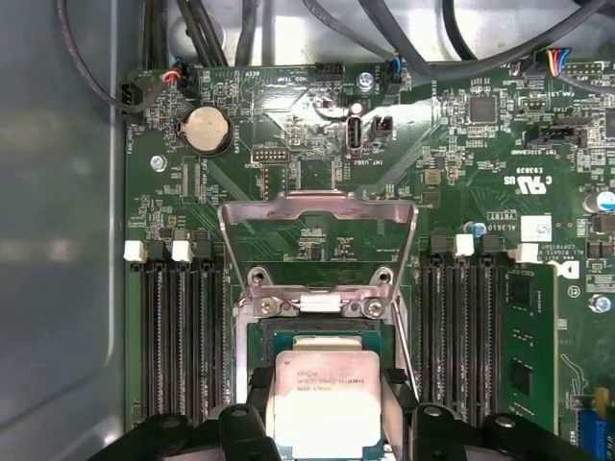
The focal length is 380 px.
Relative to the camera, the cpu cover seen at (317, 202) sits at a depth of 17.0 centimeters.
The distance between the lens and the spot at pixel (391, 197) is 16.9 centimeters.
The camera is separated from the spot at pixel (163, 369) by 17.2 centimeters.
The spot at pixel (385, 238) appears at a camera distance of 16.9 centimeters.
